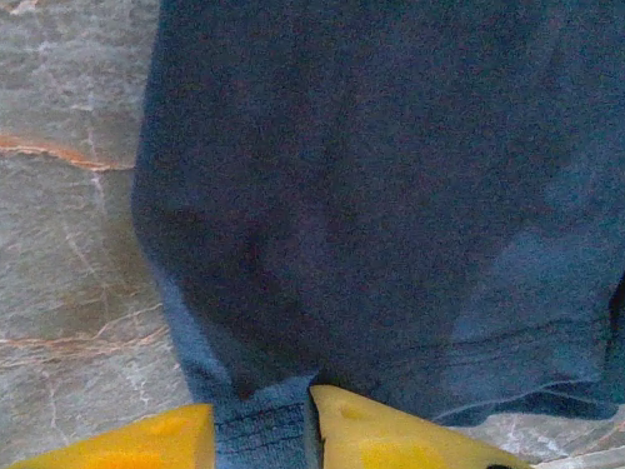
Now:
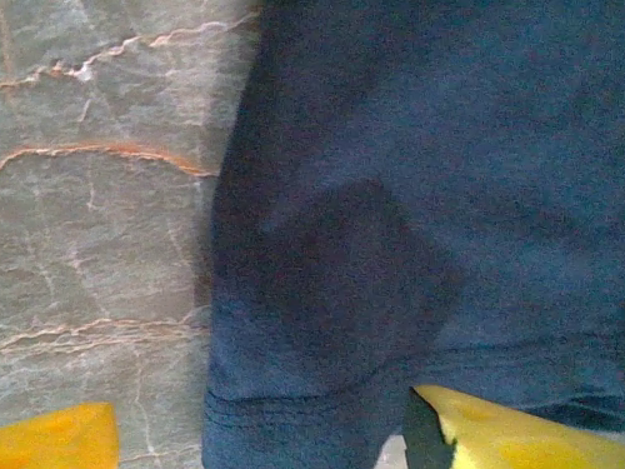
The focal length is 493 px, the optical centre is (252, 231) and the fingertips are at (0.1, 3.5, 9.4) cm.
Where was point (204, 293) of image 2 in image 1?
[119, 303]
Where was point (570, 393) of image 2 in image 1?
[543, 382]
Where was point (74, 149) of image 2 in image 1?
out of view
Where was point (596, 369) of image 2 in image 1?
[571, 356]
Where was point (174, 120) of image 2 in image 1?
[56, 105]
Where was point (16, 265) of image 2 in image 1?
out of view
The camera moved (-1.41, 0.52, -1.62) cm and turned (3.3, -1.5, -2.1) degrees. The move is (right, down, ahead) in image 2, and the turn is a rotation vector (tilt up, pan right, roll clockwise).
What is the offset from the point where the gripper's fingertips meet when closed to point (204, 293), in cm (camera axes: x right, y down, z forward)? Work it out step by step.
In image 1: (119, 303)
Lens distortion: small
Corrected for the turn = (119, 303) rotated by (-3.3, 1.5, 2.1) degrees = (128, 327)
Shift in x = 128 - 204 = -76 px
Pixels from centre = 128 - 252 = -124 px
Depth = (focal length * move right - pixels from centre * move ahead) / shift = (493 * (-1.41) - (-124) * (-1.62)) / (-76) = (-695.13 - 200.88) / (-76) = -896.01 / (-76) = 11.8 cm
Right of the camera = (x - centre x) * depth / focal length = (204 - 252) * 11.8 / 493 = -1.1 cm
Down from the camera = (y - centre y) * depth / focal length = (293 - 231) * 11.8 / 493 = 1.5 cm
Offset = (right, down, depth) - fingertips = (-1.1, 1.5, 11.8) - (0.1, 3.5, 9.4) = (-1.2, -2.0, 2.4) cm
Between the fingers? no
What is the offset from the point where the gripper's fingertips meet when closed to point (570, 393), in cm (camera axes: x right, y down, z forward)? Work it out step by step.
In image 1: (543, 382)
Lens distortion: small
Corrected for the turn = (543, 382) rotated by (-3.3, 1.5, 2.1) degrees = (560, 428)
Shift in y = 428 - 393 = 35 px
Pixels from centre = 428 - 231 = 197 px
Depth = (focal length * move down - pixels from centre * move ahead) / shift = (493 * 0.52 - 197 * (-1.62)) / 35 = (256.36 - (-319.14)) / 35 = 575.5 / 35 = 16.4 cm
Right of the camera: about 10.7 cm
Down from the camera: about 5.5 cm
Offset = (right, down, depth) - fingertips = (10.7, 5.5, 16.4) - (0.1, 3.5, 9.4) = (10.6, 2.0, 7.0) cm
Between the fingers? no
